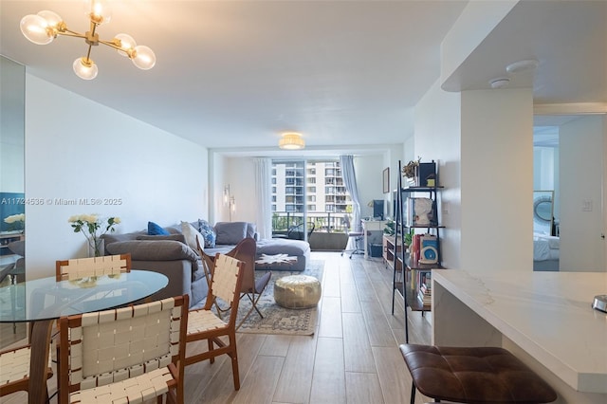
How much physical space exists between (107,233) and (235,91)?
2396 mm

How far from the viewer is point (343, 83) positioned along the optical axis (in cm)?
302

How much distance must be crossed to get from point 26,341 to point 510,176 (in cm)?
440

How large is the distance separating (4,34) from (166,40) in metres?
1.15

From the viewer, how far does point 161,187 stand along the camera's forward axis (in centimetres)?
492

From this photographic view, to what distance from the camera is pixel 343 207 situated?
25.6ft

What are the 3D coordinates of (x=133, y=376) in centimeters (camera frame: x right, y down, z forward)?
(-70, 71, 119)

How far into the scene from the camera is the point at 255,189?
768cm

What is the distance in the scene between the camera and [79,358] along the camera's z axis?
3.50 ft

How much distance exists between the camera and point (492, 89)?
2.38 m

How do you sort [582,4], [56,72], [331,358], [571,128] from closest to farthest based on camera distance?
1. [582,4]
2. [331,358]
3. [56,72]
4. [571,128]

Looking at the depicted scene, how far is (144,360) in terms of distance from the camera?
1.21m

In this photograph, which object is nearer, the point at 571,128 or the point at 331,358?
the point at 331,358

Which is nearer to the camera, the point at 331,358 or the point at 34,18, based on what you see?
the point at 34,18

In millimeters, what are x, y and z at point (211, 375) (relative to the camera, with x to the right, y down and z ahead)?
(-664, 1256, 2100)

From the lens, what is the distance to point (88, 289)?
183 centimetres

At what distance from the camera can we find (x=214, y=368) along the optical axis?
7.17ft

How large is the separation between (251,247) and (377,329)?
1.48 meters

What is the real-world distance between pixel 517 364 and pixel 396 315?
210cm

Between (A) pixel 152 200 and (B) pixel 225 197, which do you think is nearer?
(A) pixel 152 200

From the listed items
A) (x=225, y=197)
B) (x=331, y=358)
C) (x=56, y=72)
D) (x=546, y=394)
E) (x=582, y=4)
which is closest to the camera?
(x=546, y=394)

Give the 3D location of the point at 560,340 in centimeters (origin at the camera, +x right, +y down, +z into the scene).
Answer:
(67, 36, 76)

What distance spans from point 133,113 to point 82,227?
1.72m
